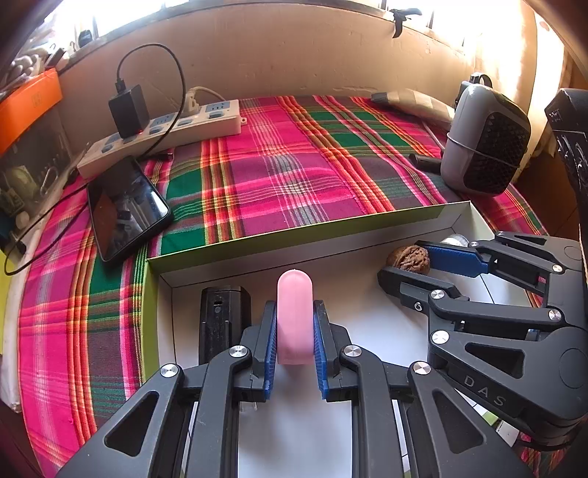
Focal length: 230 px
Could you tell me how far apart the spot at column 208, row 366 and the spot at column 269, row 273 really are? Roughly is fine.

3 inches.

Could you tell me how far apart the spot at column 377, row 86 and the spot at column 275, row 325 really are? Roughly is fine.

20 inches.

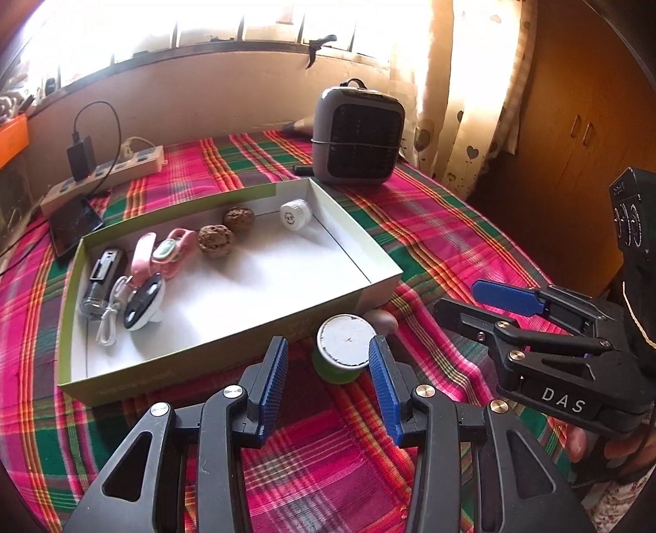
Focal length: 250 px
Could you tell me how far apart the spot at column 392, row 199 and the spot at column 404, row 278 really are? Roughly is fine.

6 inches.

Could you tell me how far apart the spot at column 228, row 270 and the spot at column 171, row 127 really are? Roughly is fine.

17 inches.

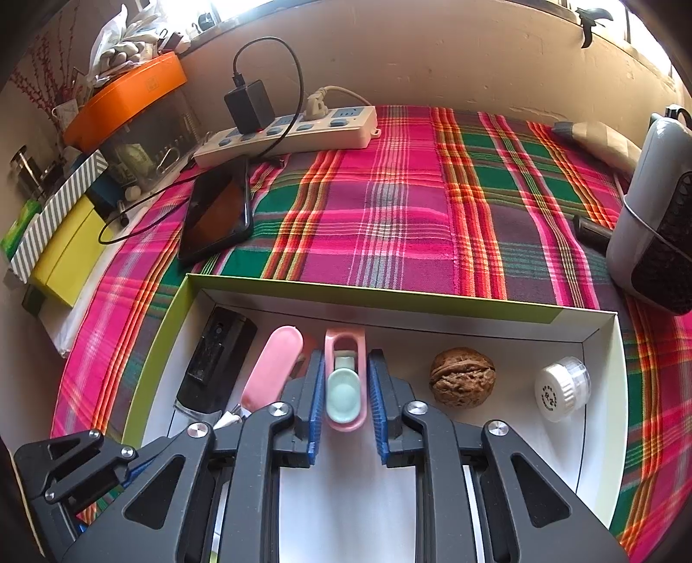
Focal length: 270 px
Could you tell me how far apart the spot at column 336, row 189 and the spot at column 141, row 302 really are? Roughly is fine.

8 inches.

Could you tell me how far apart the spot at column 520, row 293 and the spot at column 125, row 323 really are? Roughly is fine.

12 inches.

